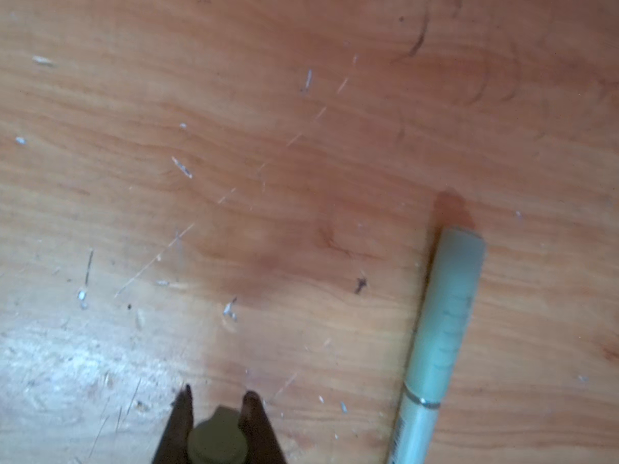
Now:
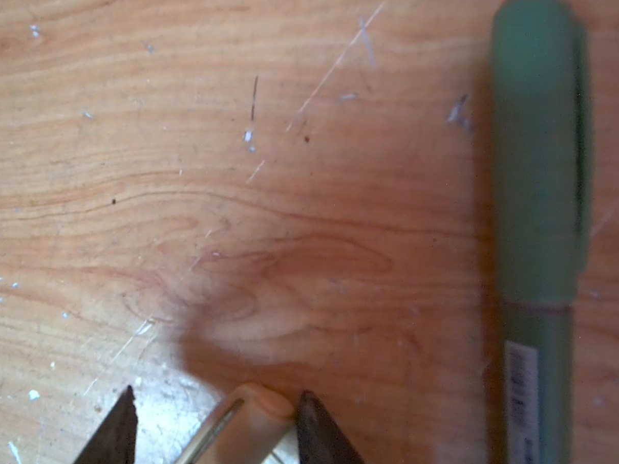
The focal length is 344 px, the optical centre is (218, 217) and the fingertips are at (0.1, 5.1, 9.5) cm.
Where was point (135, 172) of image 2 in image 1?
out of view
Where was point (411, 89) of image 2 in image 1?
[204, 287]
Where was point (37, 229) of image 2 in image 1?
out of view
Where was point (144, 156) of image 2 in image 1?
out of view
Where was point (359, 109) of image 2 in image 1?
[169, 293]
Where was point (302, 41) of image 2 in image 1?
[132, 234]
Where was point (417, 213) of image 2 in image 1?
[198, 365]
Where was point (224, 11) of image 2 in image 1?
[65, 189]
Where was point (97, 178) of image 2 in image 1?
out of view
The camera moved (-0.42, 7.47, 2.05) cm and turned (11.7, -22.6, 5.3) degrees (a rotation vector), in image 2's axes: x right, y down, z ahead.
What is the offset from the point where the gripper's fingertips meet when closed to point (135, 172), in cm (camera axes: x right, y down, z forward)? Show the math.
In image 1: out of view, so can't triangulate
Depth ≈ 11.3 cm
Right of the camera = (x − centre x) × depth / focal length = (135 − 218) × 11.3 / 344 = -2.7 cm
Down from the camera = (y − centre y) × depth / focal length = (172 − 217) × 11.3 / 344 = -1.5 cm
Offset = (right, down, depth) − fingertips = (-2.7, -1.5, 11.3) − (0.1, 5.1, 9.5) = (-2.8, -6.6, 1.8) cm
Between the fingers? no
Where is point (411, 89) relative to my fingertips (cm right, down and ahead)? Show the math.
In image 1: (204, 287)
Lens distortion: small
Without the rotation = (204, 287) rotated by (-11.7, 22.6, -5.3) degrees = (361, 368)
Shift in y = 368 − 89 = 279 px
Pixels from centre = 368 − 217 = 151 px
Depth = (focal length × move down − pixels from centre × move ahead) / shift = (344 × 7.47 − 151 × 2.05) / 279 = (2569.68 − 309.55) / 279 = 2260.13 / 279 = 8.1 cm
Right of the camera ≈ 4.6 cm
Down from the camera ≈ -2.8 cm
Offset = (right, down, depth) − fingertips = (4.6, -2.8, 8.1) − (0.1, 5.1, 9.5) = (4.5, -7.9, -1.4) cm
Between the fingers? no
